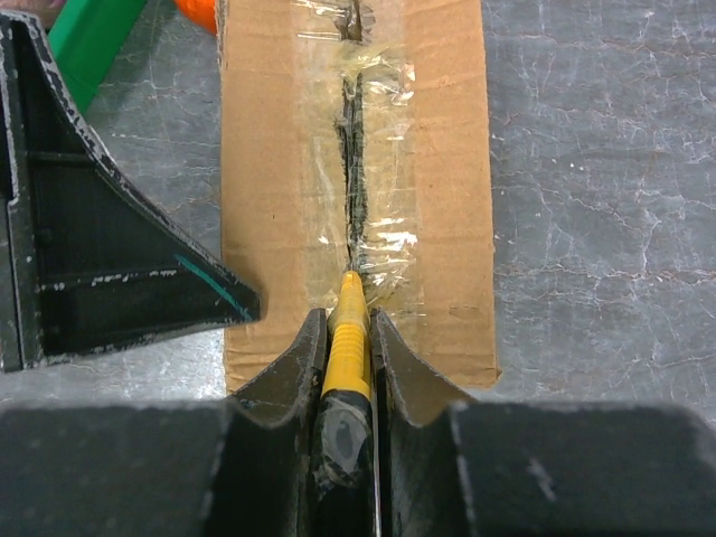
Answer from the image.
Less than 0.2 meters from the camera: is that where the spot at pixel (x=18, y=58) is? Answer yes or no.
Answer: Yes
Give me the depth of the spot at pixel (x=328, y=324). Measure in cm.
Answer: 13.2 centimeters
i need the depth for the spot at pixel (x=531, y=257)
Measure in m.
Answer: 0.315 meters
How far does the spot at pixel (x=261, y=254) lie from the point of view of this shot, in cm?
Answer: 18.5 centimeters
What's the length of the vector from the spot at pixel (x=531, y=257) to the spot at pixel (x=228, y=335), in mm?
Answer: 226 millimeters
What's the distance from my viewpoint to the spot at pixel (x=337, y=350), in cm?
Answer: 11.2 centimeters
